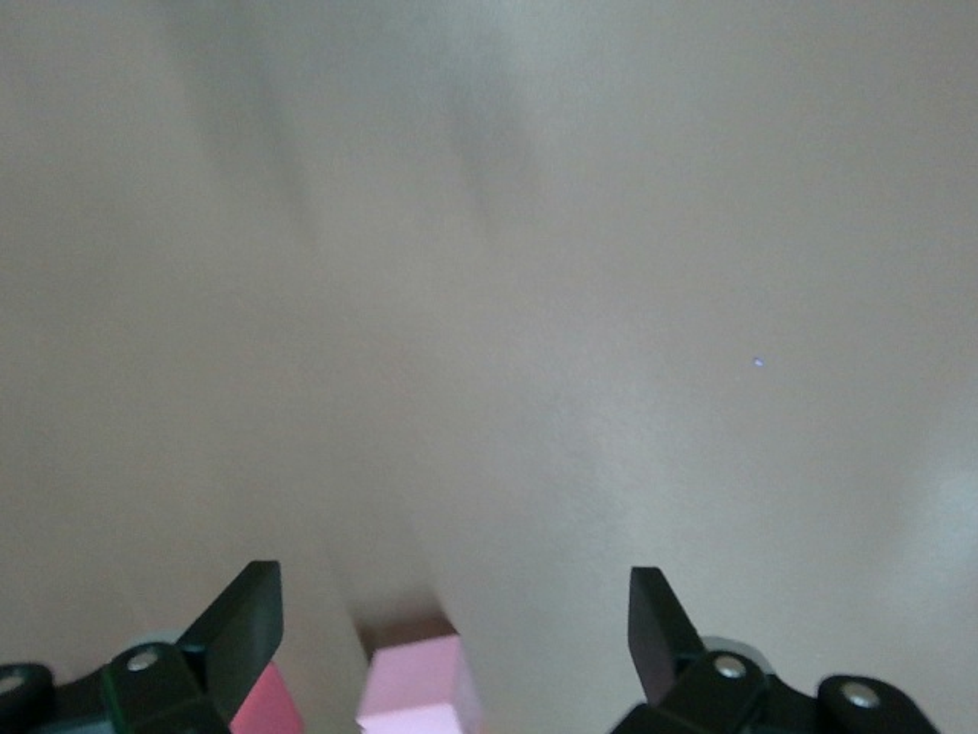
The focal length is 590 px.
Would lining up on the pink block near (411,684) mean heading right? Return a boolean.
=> false
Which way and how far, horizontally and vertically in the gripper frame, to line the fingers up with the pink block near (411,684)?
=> 42 mm to the left / 153 mm down
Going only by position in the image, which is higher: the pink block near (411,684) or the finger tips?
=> the finger tips
